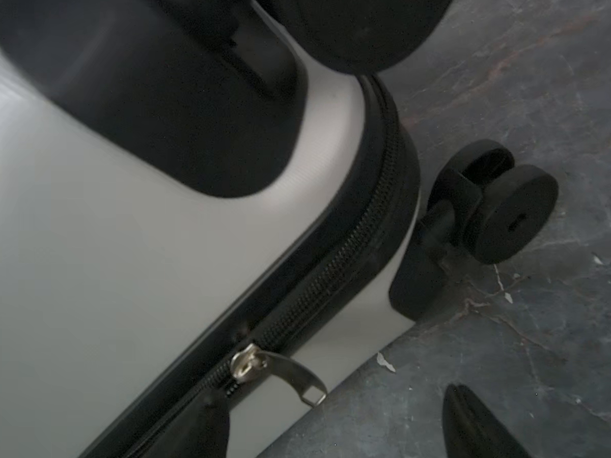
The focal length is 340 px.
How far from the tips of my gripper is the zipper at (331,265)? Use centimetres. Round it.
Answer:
4 centimetres
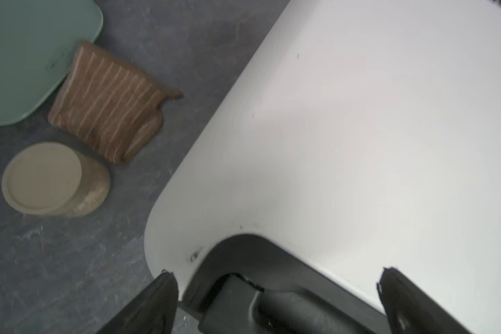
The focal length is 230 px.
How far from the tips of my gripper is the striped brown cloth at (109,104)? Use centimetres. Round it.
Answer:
38 centimetres
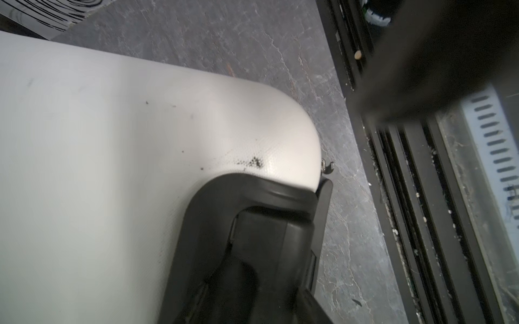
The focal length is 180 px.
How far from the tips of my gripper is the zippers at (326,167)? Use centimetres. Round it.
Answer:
21 centimetres
